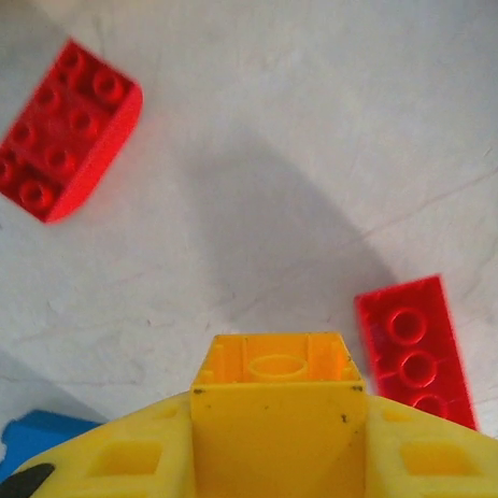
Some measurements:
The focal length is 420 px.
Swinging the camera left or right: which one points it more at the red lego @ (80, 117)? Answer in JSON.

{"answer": "left"}

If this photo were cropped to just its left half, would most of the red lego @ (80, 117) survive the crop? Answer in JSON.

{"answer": "yes"}

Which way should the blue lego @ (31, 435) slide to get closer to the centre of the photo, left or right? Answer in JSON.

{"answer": "right"}

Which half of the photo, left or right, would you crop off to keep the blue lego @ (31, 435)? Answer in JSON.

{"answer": "right"}

